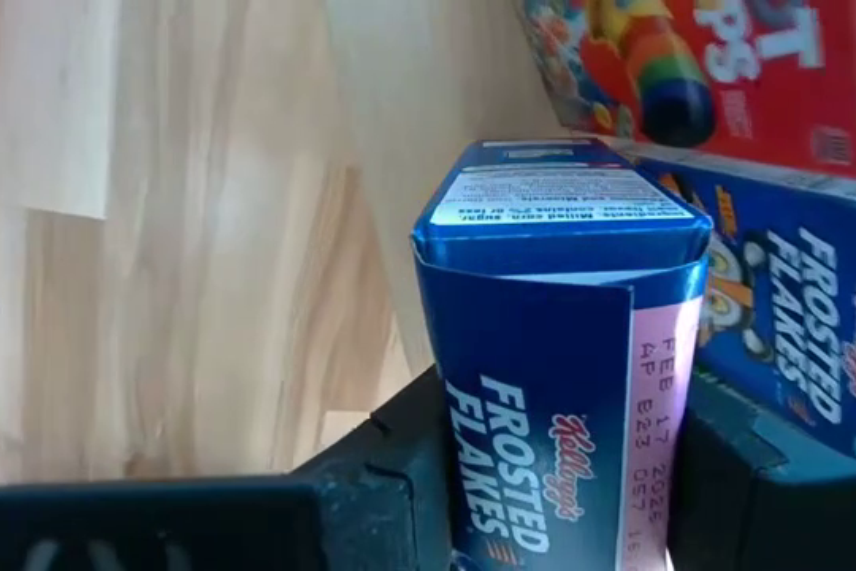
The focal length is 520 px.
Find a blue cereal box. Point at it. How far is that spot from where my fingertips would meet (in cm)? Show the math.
Where the fingertips would meet: pixel (554, 374), depth: about 10.9 cm
Blue cereal box: pixel (554, 343), depth: about 6.4 cm
Forward = object depth - fingertip depth = 6.4 - 10.9 = -4.5 cm
Right of the fingertips: about -0.4 cm
Down from the fingertips: about -1.1 cm
Total distance = sqrt(forward^2 + right^2 + down^2) = sqrt((-4.5)^2 + (-0.4)^2 + (-1.1)^2) = 4.6 cm
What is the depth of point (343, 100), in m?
0.164
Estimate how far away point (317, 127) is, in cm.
29.7
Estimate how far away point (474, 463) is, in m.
0.074
